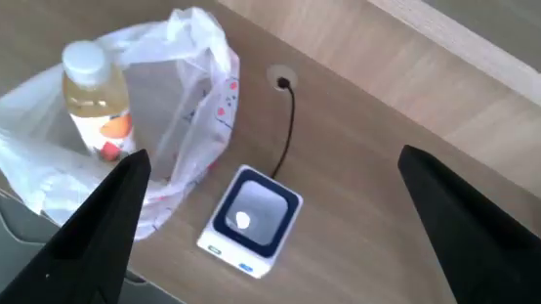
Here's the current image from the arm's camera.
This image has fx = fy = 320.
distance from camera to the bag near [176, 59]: 47.7cm
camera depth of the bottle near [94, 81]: 30.7cm
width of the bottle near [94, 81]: 6.4cm
